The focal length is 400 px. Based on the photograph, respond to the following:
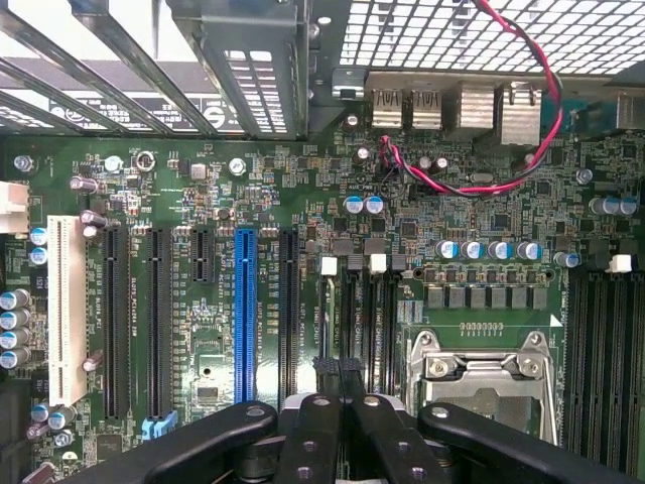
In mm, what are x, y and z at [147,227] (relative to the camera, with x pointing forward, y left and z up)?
(189, 83, 9)

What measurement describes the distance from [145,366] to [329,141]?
140 millimetres

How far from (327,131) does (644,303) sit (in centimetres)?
18.0

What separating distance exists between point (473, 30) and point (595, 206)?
0.404ft

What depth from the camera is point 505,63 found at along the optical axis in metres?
0.148

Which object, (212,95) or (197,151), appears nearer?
(212,95)

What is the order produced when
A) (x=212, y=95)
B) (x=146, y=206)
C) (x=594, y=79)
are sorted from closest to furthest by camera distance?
(x=212, y=95) → (x=594, y=79) → (x=146, y=206)

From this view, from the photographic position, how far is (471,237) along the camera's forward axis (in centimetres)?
19.5

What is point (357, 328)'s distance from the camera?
7.59 inches

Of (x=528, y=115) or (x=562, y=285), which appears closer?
(x=528, y=115)

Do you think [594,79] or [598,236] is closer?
[594,79]

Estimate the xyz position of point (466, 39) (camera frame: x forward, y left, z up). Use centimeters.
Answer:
(13.0, -4.8, 6.8)

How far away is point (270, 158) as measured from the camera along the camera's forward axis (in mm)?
190

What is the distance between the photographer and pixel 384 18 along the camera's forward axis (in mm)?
117

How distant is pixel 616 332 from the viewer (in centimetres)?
19.7

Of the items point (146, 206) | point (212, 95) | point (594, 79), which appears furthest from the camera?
point (146, 206)

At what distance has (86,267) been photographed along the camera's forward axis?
187mm

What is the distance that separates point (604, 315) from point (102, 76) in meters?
0.237

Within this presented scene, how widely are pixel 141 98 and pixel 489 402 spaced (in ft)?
0.663

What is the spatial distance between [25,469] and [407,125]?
0.787 feet

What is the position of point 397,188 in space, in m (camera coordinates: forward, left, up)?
(0.193, -0.037, 0.028)

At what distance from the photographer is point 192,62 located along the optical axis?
0.346 ft

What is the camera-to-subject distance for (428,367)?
0.193 m
